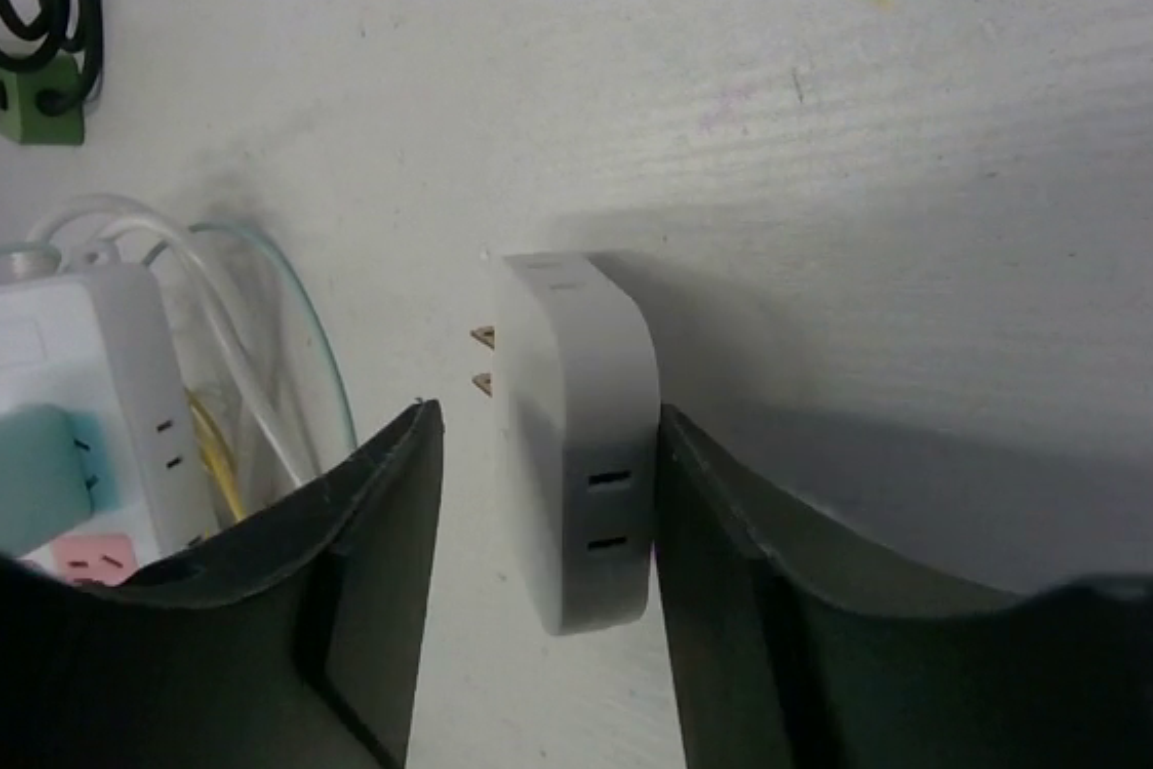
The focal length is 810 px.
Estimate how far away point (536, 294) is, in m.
0.14
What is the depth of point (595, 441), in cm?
13.1
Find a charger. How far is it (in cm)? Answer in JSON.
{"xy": [577, 390], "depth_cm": 12.8}
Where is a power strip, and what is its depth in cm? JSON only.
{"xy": [78, 343], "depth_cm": 24.7}
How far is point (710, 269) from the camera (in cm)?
15.0
